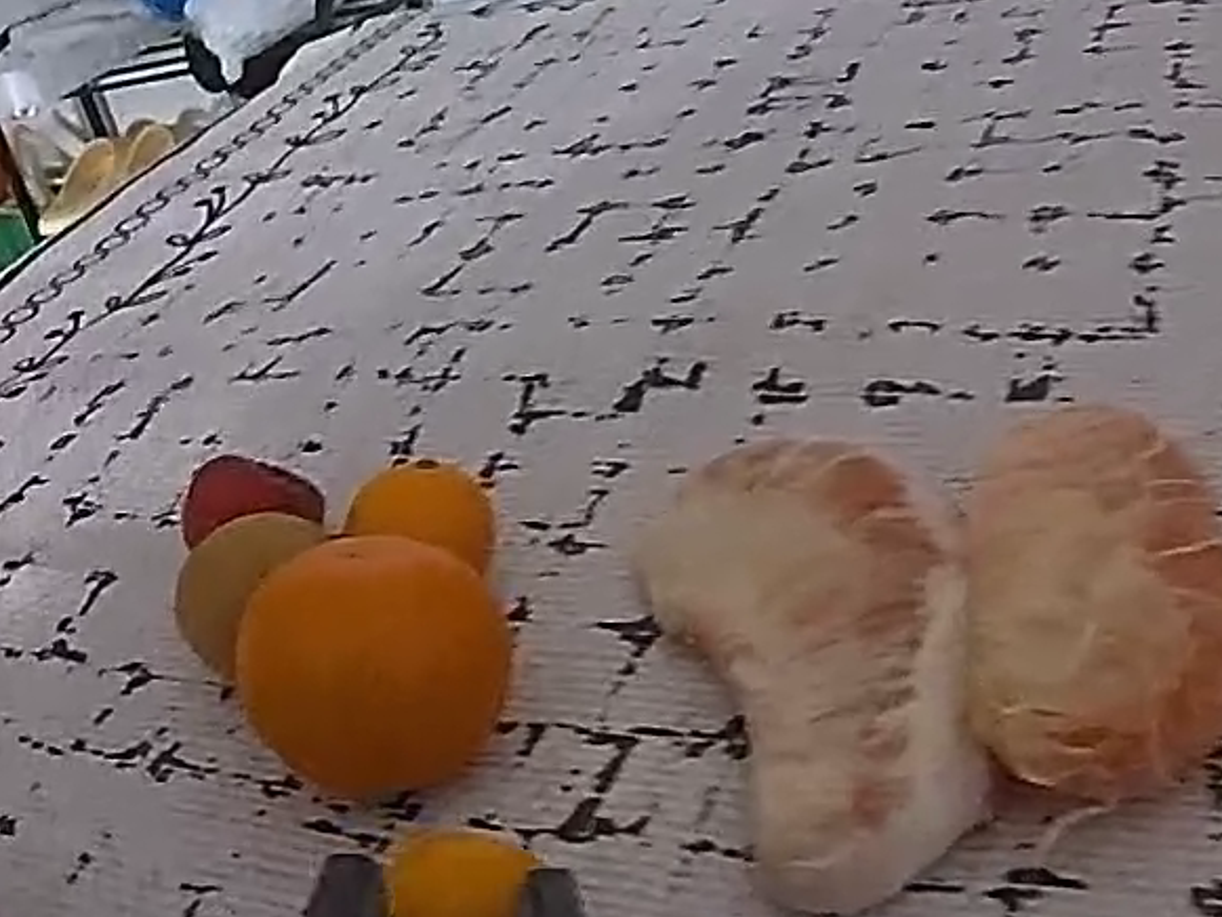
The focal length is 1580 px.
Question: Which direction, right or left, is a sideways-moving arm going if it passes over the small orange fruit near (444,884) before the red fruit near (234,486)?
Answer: left

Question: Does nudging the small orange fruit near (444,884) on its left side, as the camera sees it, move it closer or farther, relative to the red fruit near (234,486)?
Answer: farther

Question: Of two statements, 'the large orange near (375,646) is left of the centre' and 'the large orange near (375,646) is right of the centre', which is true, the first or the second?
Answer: the first

